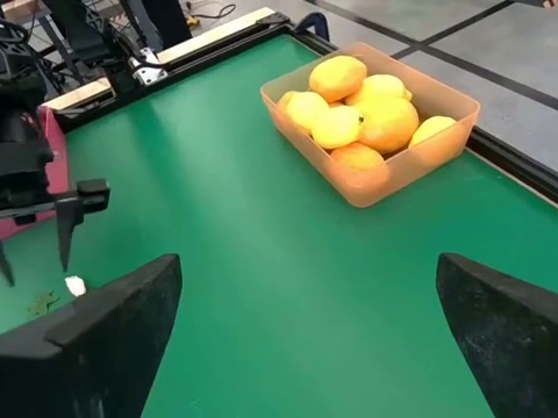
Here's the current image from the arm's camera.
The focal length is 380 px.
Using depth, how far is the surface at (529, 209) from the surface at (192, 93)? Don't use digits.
sixty-one centimetres

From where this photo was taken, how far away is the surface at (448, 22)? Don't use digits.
two hundred fifty centimetres

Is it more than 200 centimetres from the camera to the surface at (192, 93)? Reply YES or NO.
NO

